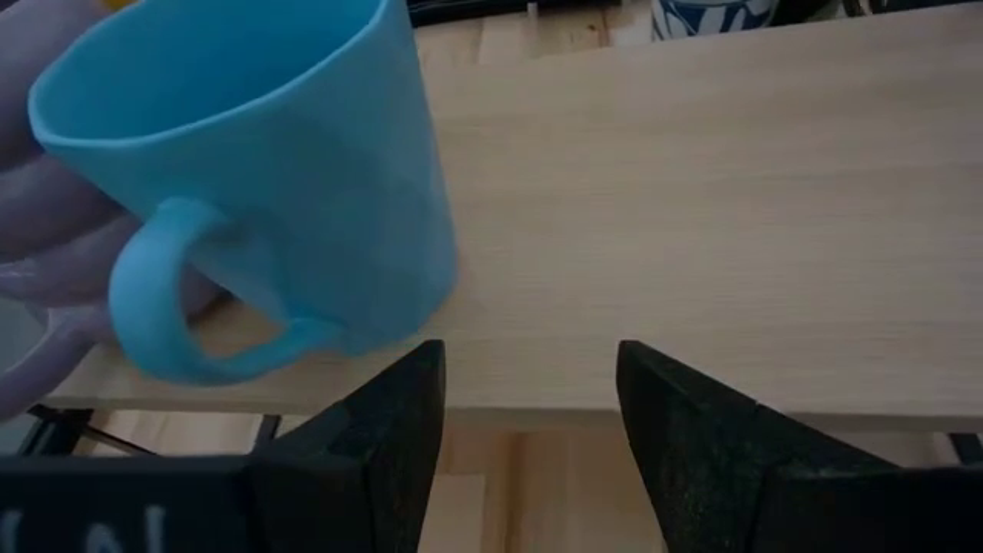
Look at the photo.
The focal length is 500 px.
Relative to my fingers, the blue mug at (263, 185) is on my left.
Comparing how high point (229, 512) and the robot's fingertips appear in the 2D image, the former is lower.
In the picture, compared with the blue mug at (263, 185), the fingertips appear lower.
